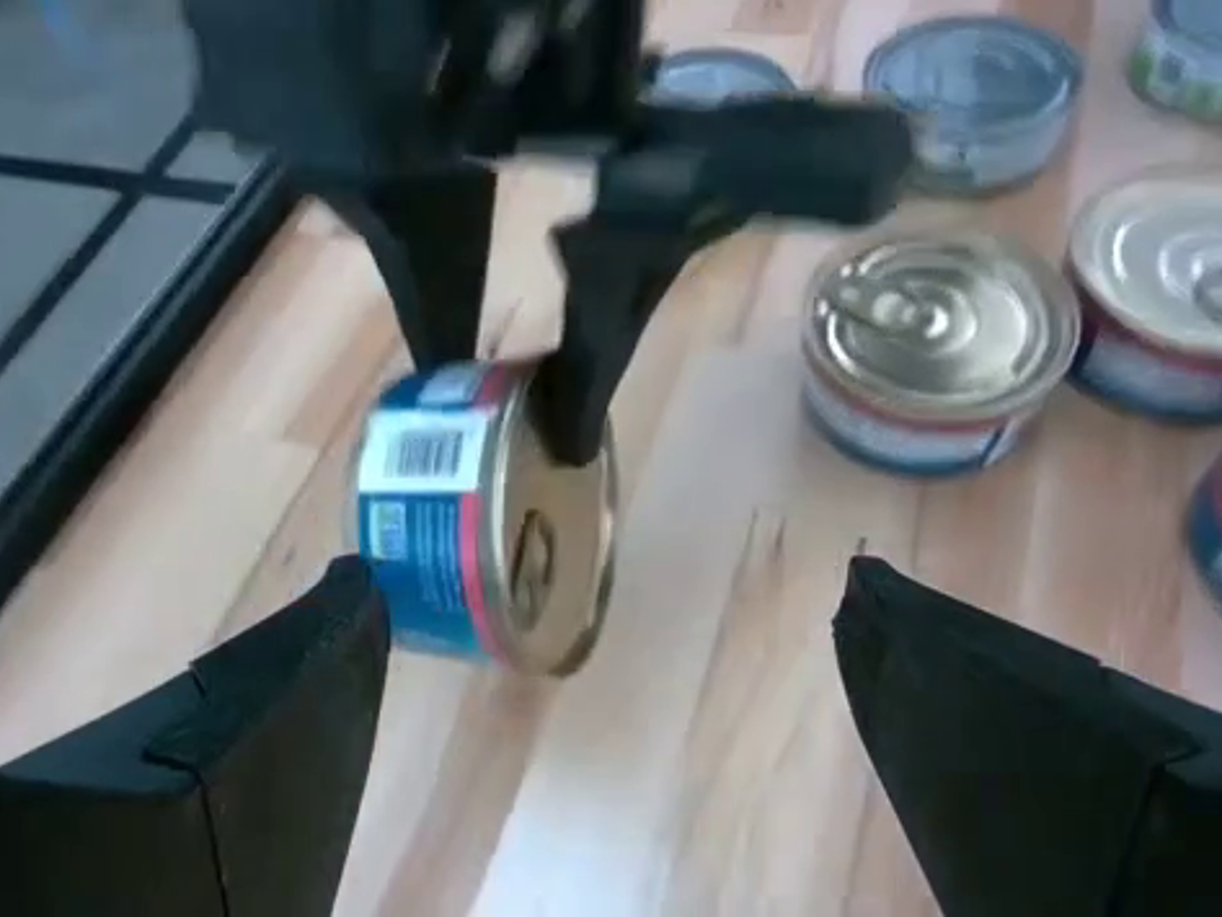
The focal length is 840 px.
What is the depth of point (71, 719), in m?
0.302
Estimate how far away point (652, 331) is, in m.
0.352
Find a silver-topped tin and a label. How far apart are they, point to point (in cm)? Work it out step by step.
Silver-topped tin: pixel (941, 311), depth ≈ 28.0 cm
Label: pixel (913, 450), depth ≈ 27.8 cm
Offset in the image plane ≈ 4.8 cm
Depth offset = 28.0 - 27.8 = 0.2 cm
Straight-line distance = √(offset in the image plane² + depth offset²) = √(4.8² + 0.2²) = 4.8 cm
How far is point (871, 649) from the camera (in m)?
0.094
